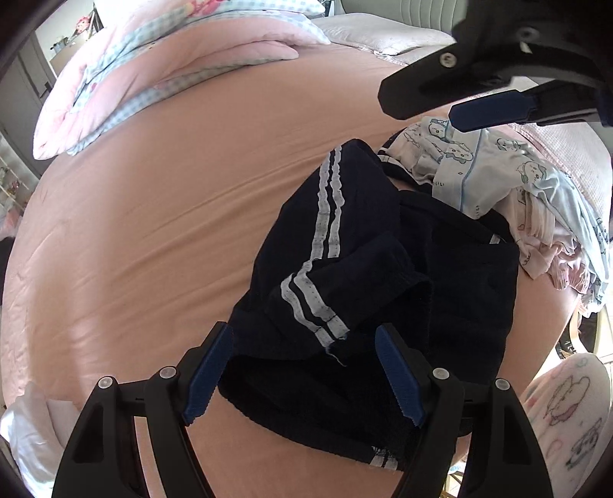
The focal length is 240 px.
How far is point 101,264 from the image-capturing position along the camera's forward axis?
0.771 ft

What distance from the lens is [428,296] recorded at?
0.142 m

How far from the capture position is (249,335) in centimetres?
15.8

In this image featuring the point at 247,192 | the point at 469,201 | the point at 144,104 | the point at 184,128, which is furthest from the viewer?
the point at 144,104

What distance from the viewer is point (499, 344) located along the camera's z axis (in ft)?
0.424

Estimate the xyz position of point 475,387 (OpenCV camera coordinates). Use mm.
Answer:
(65, 48, 62)

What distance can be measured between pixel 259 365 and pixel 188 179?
0.821 ft

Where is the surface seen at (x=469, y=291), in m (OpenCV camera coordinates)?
(0.131, 0.024, 0.153)

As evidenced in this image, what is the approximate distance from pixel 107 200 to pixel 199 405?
0.411m

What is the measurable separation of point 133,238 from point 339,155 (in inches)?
10.41

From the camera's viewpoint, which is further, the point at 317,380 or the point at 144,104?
the point at 144,104

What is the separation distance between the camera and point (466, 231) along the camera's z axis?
174mm

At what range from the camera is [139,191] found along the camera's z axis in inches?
11.25

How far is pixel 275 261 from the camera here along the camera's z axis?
0.186 meters

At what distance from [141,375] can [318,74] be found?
1.931 ft

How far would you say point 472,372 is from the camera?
131 millimetres

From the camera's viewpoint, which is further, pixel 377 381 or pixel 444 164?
pixel 444 164
